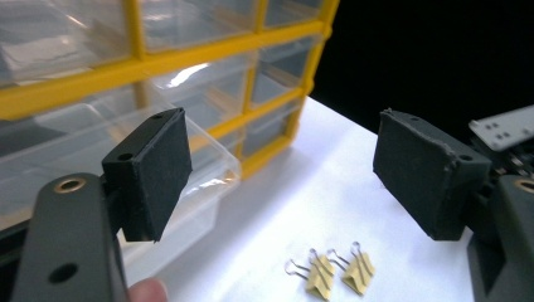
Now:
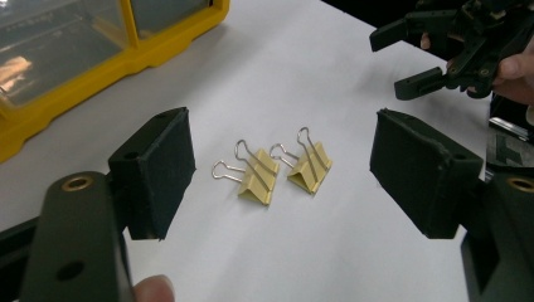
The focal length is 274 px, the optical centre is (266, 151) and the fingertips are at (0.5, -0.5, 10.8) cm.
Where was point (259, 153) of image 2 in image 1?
[323, 258]
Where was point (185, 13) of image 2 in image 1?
[268, 142]
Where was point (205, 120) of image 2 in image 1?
[279, 225]
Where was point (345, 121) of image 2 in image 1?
[385, 233]
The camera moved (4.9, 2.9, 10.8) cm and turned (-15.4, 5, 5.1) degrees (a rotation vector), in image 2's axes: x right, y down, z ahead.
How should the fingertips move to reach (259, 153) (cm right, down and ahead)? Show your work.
Match in image 1: (323, 258)
Lens distortion: small
Corrected for the turn = (323, 258) rotated by (15.4, -5, -5.1) degrees = (301, 175)
Shift in x = 301 - 259 = 42 px
Pixels from centre = 301 - 266 = 35 px
Depth = (focal length * move right - pixels from centre * move ahead) / shift = (274 * 4.9 - 35 * 10.8) / 42 = (1342.6 - 378) / 42 = 964.6 / 42 = 23.0 cm
Right of the camera = (x - centre x) * depth / focal length = (259 - 266) * 23.0 / 274 = -0.6 cm
Down from the camera = (y - centre y) * depth / focal length = (153 - 151) * 23.0 / 274 = 0.2 cm
Offset = (right, down, depth) - fingertips = (-0.6, 0.2, 23.0) - (0.5, -0.5, 10.8) = (-1.1, 0.7, 12.2) cm
Between the fingers? no
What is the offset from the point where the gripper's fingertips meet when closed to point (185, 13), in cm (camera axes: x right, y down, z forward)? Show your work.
Match in image 1: (268, 142)
Lens distortion: small
Corrected for the turn = (268, 142) rotated by (15.4, -5, -5.1) degrees = (239, 67)
Shift in x = 239 - 185 = 54 px
Pixels from centre = 239 - 266 = -27 px
Depth = (focal length * move right - pixels from centre * move ahead) / shift = (274 * 4.9 - (-27) * 10.8) / 54 = (1342.6 - (-291.6)) / 54 = 1634.2 / 54 = 30.3 cm
Right of the camera = (x - centre x) * depth / focal length = (185 - 266) * 30.3 / 274 = -9.0 cm
Down from the camera = (y - centre y) * depth / focal length = (13 - 151) * 30.3 / 274 = -15.3 cm
Offset = (right, down, depth) - fingertips = (-9.0, -15.3, 30.3) - (0.5, -0.5, 10.8) = (-9.5, -14.8, 19.5) cm
Between the fingers? no
